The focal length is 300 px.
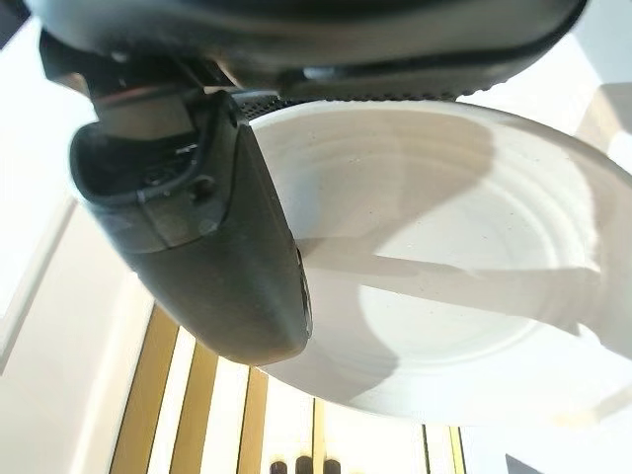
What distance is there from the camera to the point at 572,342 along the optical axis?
0.145 meters

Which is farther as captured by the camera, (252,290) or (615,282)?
(615,282)

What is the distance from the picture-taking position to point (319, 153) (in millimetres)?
116

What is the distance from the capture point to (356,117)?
0.325 ft

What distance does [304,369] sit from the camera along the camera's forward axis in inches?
7.79

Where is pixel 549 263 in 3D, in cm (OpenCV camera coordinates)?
(9.9, 0.7, 12.6)

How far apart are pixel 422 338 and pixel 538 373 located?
6.3 cm

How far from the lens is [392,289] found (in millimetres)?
155

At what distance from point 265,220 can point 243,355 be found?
4.7 cm

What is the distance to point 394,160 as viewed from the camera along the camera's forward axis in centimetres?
11.3

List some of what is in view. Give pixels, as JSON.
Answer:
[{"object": "plate", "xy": [455, 257]}]

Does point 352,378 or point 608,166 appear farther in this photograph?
point 352,378

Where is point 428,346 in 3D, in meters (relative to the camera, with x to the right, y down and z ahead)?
(0.067, 0.059, 0.175)

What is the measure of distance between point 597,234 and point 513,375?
9.9 cm

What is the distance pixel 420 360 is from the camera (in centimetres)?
18.3

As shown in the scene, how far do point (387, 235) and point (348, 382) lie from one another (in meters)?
0.114

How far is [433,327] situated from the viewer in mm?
166
